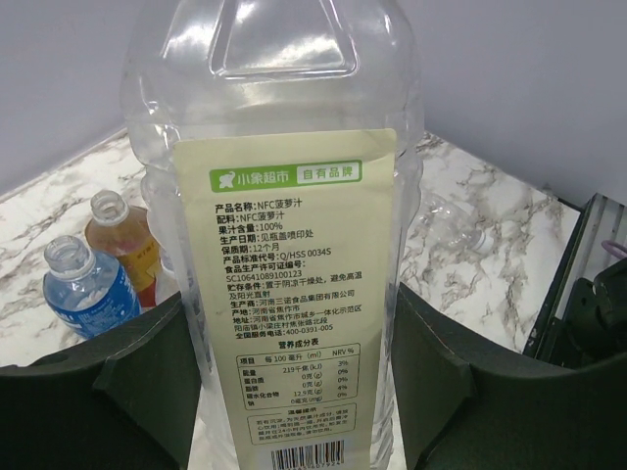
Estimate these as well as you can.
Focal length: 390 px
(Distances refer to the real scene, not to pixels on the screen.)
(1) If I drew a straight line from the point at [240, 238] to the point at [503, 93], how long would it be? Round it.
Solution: 72 cm
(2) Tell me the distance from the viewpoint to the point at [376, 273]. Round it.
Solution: 11 cm
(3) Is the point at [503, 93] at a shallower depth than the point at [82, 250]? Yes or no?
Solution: no
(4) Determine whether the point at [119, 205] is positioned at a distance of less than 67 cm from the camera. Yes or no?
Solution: yes
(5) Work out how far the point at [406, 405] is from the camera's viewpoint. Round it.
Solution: 11 cm
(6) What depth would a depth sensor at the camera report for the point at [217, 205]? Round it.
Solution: 9 cm
